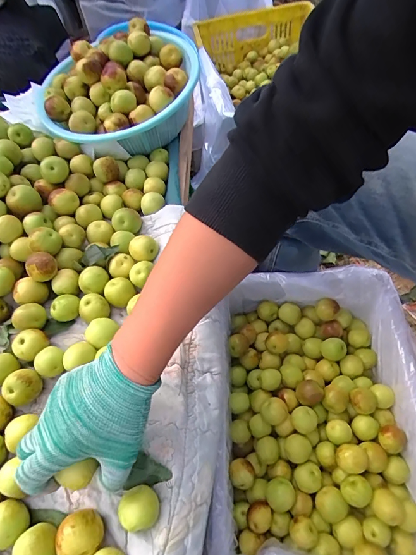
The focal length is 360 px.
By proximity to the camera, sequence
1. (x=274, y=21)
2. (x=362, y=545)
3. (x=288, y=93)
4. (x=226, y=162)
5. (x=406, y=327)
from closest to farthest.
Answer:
1. (x=288, y=93)
2. (x=226, y=162)
3. (x=362, y=545)
4. (x=406, y=327)
5. (x=274, y=21)

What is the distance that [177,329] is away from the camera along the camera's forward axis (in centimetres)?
29.7

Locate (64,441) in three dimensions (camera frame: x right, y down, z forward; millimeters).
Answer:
(-109, 124, 272)

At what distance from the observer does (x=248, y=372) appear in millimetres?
602

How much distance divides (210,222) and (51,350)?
24.8cm

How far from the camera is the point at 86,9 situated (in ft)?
4.673

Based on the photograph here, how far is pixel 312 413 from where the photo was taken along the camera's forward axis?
51.5 cm

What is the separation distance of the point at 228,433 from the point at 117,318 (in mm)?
240

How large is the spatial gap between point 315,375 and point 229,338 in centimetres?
14.9

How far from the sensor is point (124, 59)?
0.618 metres

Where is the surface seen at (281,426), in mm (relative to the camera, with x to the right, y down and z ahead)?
(108, 218, 526)

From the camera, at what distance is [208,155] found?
88.4cm

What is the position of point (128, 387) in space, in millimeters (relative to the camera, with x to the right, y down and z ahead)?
(-65, 89, 291)

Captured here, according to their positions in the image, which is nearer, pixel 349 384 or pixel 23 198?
pixel 23 198

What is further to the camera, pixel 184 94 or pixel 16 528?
pixel 184 94

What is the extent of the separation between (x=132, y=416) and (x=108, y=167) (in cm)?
38.3

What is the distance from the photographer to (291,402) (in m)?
0.541

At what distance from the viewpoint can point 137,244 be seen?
1.509 feet

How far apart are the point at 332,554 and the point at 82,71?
76.7cm

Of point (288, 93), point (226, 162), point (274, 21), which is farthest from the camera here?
point (274, 21)

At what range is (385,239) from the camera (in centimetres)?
41.4

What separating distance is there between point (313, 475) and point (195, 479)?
22.5 cm

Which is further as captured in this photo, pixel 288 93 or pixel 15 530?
pixel 15 530
